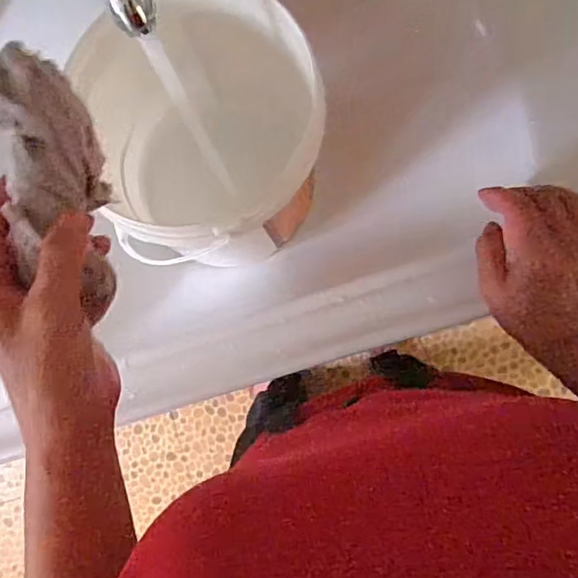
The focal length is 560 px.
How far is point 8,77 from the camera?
0.252 m

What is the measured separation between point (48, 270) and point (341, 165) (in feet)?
1.265

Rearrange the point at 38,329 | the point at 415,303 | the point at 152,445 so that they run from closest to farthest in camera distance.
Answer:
1. the point at 38,329
2. the point at 415,303
3. the point at 152,445

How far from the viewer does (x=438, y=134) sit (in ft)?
1.812

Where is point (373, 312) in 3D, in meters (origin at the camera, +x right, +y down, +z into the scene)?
(0.071, 0.020, 0.496)

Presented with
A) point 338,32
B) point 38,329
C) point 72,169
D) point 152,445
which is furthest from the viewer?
point 152,445

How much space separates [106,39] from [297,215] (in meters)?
0.247

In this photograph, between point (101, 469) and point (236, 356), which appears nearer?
point (101, 469)

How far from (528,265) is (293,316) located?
0.198 metres

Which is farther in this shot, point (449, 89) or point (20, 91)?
point (449, 89)

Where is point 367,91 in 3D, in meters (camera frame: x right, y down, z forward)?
(0.076, -0.199, 0.569)

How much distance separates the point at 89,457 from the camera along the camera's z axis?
10.92 inches

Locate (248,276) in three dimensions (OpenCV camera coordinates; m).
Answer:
(-0.044, -0.013, 0.570)

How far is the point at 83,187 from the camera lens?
0.293 meters

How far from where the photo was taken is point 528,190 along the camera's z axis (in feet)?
1.420

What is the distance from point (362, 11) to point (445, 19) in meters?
0.079

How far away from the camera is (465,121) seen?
540 mm

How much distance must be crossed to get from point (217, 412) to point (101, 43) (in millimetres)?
1026

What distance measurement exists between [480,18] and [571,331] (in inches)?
11.46

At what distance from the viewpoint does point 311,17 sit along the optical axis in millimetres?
557

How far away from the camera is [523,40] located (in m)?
0.506

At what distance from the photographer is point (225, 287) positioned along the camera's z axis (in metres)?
0.567
